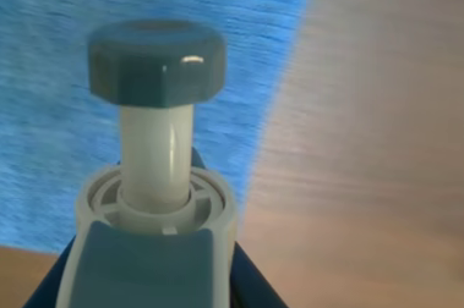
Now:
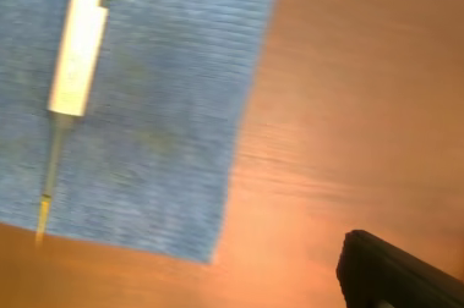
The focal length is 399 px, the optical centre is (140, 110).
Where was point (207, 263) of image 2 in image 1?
hidden
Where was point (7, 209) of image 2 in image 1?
out of view
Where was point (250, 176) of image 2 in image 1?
[274, 176]
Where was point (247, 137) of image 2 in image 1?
[276, 126]
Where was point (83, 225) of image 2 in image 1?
[52, 236]
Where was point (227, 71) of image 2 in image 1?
[253, 33]
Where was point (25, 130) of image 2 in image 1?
out of view
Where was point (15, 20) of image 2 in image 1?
out of view
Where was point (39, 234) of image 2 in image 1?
out of view
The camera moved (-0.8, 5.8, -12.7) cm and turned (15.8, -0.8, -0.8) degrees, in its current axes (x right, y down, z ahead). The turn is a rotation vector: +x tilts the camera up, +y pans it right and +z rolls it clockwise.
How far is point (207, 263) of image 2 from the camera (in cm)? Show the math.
Match in image 1: hidden, so can't triangulate
Estimated depth ≈ 38.8 cm
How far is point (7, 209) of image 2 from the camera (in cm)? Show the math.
Match in image 1: out of view, so can't triangulate
Estimated depth ≈ 38.8 cm
